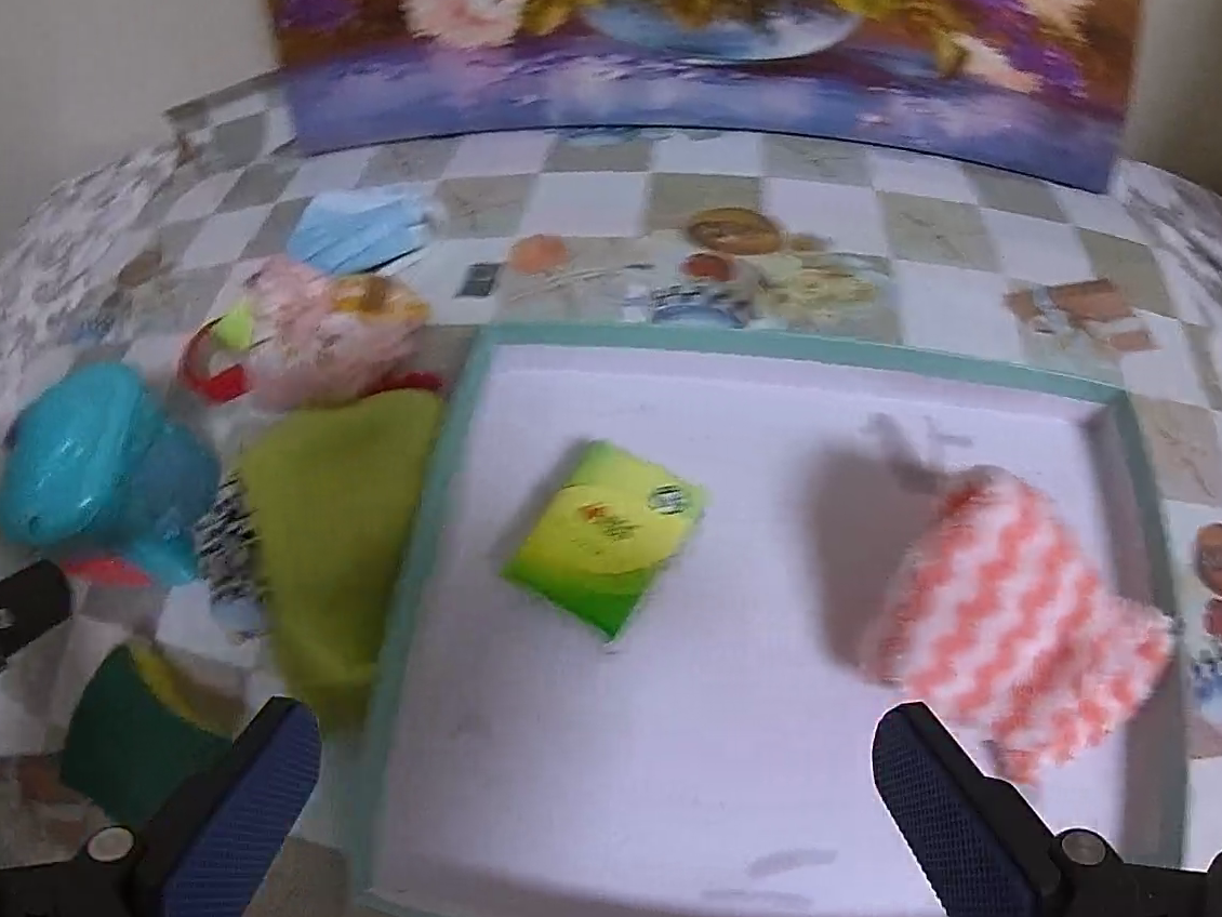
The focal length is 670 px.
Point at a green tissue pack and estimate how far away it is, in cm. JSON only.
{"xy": [601, 537], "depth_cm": 22.8}
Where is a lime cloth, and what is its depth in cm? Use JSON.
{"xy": [335, 526], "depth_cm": 23.2}
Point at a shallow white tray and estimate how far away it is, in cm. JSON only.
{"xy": [420, 567], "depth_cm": 23.5}
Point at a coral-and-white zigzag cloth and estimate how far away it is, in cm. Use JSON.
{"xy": [1011, 632], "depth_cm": 17.0}
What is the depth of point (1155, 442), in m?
0.241
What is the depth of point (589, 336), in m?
0.274
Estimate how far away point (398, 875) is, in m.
0.207
